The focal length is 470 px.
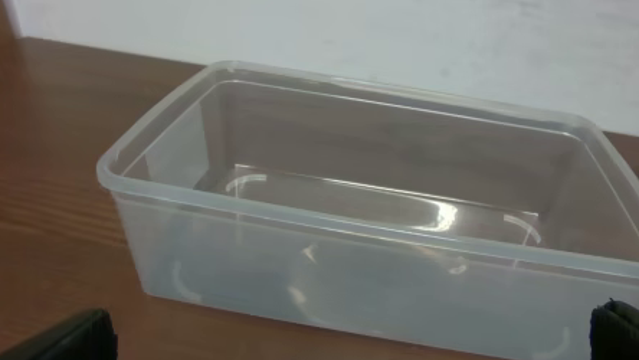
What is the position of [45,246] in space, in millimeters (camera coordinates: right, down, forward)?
(-191, 46, 349)

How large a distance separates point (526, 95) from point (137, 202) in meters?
0.484

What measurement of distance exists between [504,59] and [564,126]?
0.217m

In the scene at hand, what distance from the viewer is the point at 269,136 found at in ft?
1.378

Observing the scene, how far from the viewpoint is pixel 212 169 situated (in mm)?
411

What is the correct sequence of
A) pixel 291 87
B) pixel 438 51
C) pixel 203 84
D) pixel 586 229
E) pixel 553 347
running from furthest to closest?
pixel 438 51 → pixel 291 87 → pixel 203 84 → pixel 586 229 → pixel 553 347

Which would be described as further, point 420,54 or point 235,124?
point 420,54

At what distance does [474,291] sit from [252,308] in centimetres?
13.7

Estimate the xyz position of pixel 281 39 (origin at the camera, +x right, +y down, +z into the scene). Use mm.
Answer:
(-47, -178, 593)

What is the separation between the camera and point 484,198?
41.4 centimetres

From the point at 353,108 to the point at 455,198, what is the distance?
0.416ft

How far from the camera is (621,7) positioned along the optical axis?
0.484m

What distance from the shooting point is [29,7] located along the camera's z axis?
648 millimetres

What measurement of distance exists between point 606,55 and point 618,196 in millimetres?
318

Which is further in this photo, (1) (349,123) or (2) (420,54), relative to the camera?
(2) (420,54)

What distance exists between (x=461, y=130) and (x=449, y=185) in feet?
0.186

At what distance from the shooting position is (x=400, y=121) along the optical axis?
1.280 ft

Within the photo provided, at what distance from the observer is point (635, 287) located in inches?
8.81

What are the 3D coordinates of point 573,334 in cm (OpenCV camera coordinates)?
(14.8, 9.0, 26.0)

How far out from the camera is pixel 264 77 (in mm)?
388

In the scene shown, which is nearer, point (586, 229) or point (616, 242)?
point (616, 242)

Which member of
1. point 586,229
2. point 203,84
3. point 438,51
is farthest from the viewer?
point 438,51

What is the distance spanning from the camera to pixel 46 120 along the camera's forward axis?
0.496 m
